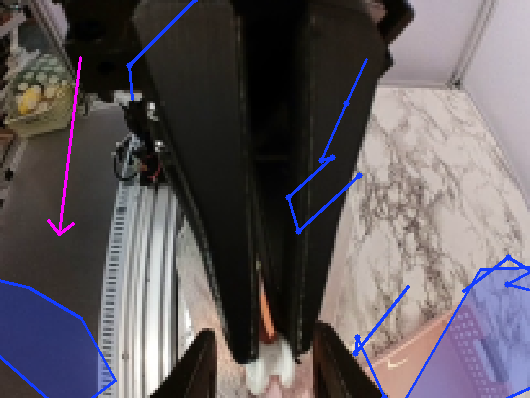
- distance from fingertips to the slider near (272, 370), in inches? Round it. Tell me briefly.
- The slider near (272, 370) is located 1 inch from the end effector's fingertips.
